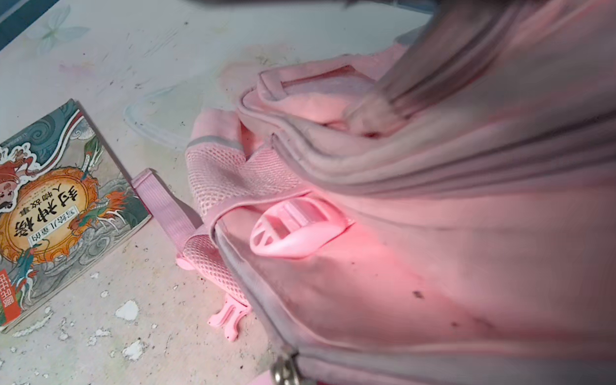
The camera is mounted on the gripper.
What depth would a depth sensor at the camera report for the point at column 135, row 31? Roughly is fine.

Maybe 511 millimetres.

Say the depth of the point at column 186, row 63. Roughly is fine.

It's 458 millimetres away.

How far from the camera would you say the point at column 209, row 74 is? Roughly is fine.

Maybe 441 millimetres.

Depth reading at the point at column 0, row 30? Roughly is fine.

Roughly 564 millimetres from the viewpoint.

How far from the camera would you say the point at column 263, row 367 is? Roughly is fine.

Roughly 246 millimetres from the viewpoint.

Out of the point at column 34, row 104 and the point at column 156, row 366, which is closer in?

Pretty sure it's the point at column 156, row 366.

How far from the point at column 156, row 366 is the point at column 263, row 367? Roughly is fine.

Approximately 92 millimetres.

